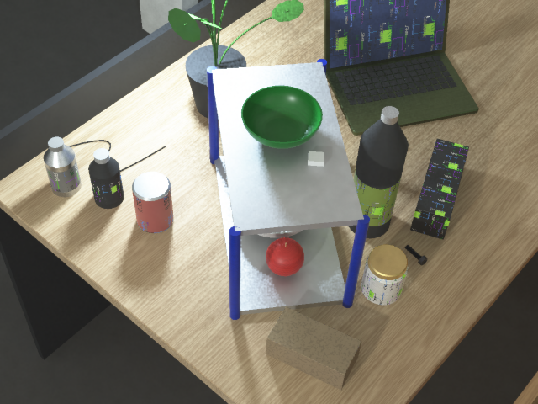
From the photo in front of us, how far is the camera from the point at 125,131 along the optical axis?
183.0 centimetres

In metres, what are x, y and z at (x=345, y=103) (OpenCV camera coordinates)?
(0.173, -0.225, 1.892)

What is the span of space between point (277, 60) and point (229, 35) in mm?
147

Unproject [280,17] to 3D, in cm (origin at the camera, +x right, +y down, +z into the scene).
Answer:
(2.4, -39.6, 178.5)

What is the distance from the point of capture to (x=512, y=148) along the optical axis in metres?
1.84

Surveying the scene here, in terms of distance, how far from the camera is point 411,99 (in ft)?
6.25

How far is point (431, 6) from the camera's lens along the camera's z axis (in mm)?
1932

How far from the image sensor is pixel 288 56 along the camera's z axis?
2.00 meters

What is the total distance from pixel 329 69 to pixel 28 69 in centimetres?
145.1

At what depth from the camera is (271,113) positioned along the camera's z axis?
150.5 centimetres

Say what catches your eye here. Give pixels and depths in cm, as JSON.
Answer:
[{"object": "block", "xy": [316, 158], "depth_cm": 143.2}, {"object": "bottle", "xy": [61, 168], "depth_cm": 164.2}]

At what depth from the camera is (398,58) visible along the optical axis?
1987mm

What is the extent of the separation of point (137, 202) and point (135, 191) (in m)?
0.02

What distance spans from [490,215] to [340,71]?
19.94 inches

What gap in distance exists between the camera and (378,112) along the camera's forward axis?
1877 mm

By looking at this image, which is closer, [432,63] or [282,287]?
[282,287]

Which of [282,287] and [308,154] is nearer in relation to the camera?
[308,154]

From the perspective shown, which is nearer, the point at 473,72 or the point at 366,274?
the point at 366,274
